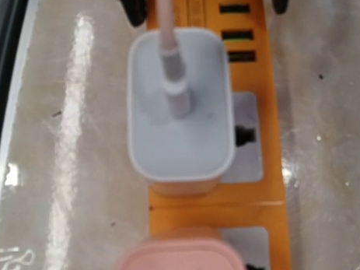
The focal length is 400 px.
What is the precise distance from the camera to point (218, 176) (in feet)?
0.33

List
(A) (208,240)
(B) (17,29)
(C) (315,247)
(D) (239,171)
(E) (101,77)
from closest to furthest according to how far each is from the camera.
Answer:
(A) (208,240) → (D) (239,171) → (C) (315,247) → (E) (101,77) → (B) (17,29)

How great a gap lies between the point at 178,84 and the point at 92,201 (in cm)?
9.5

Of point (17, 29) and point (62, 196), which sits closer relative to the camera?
point (62, 196)

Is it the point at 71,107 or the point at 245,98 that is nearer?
the point at 245,98

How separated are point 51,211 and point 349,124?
0.460ft

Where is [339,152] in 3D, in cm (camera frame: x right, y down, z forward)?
(7.2, 0.8, 17.2)

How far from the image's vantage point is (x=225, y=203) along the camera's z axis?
13.7cm

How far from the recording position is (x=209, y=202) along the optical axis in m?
0.14

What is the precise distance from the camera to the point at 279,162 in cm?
14.1

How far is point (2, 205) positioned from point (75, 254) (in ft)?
0.13

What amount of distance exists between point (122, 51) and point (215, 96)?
9.5 cm

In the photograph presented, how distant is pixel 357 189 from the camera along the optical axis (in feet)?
0.55

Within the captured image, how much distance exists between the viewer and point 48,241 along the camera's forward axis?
16.4cm

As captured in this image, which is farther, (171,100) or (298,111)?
(298,111)

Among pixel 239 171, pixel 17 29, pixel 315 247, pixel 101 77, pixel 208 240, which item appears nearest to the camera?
pixel 208 240

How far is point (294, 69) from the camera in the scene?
18.2 centimetres

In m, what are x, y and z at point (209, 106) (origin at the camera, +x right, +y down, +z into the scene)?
(0.008, -0.007, 0.103)

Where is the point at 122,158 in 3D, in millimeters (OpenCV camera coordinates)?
(-25, 10, 173)

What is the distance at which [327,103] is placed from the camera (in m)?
0.18

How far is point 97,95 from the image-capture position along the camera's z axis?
0.592ft

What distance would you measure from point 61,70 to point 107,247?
8.5cm

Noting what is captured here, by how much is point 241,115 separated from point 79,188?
77mm
